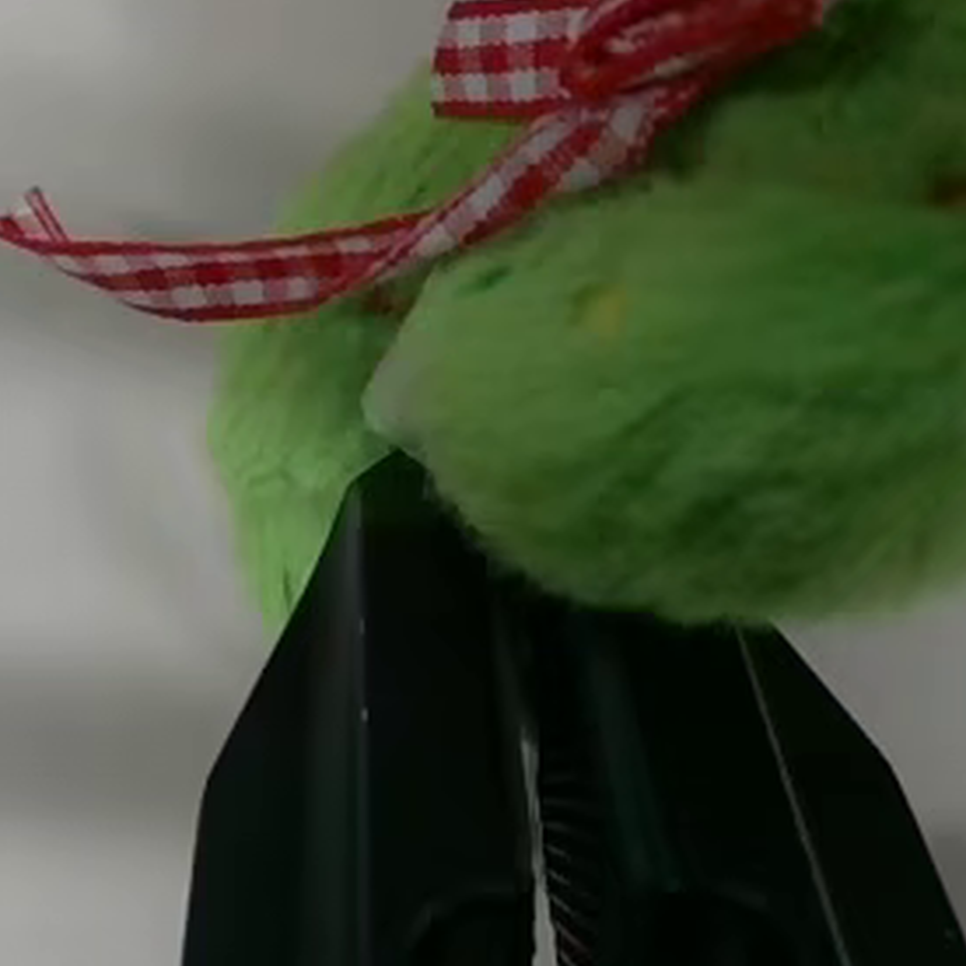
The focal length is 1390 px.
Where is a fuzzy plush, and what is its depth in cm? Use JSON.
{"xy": [789, 376], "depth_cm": 6.2}
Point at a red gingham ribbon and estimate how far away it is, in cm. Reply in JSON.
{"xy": [596, 68], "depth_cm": 7.0}
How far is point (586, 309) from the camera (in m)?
0.07
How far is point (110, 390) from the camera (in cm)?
11.3
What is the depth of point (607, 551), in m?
0.06
